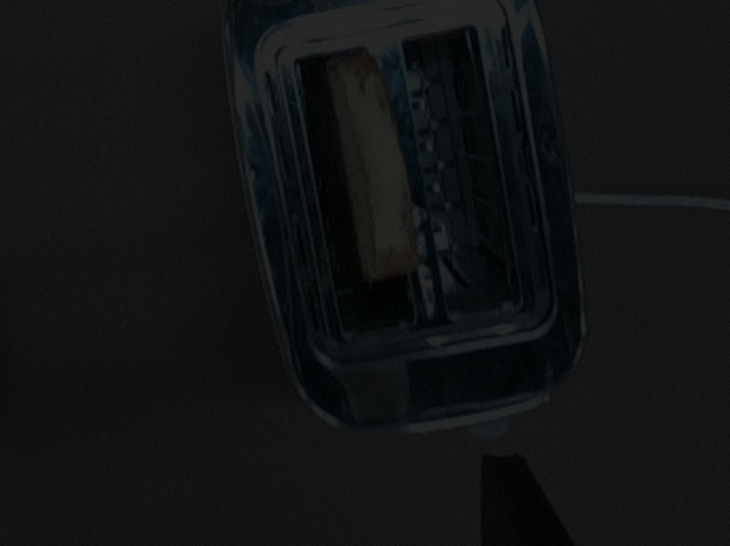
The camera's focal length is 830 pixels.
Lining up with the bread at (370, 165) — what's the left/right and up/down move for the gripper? right: 1.9in; up: 1.5in
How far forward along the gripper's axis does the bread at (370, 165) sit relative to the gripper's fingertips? 8.4in
